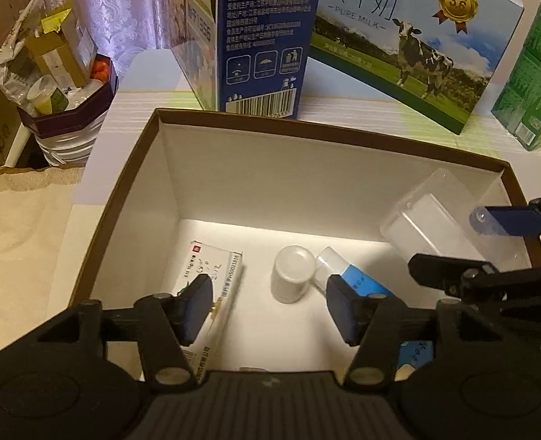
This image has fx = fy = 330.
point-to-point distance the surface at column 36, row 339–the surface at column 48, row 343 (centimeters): 1
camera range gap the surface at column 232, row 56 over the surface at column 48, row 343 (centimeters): 19
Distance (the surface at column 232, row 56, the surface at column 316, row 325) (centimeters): 23
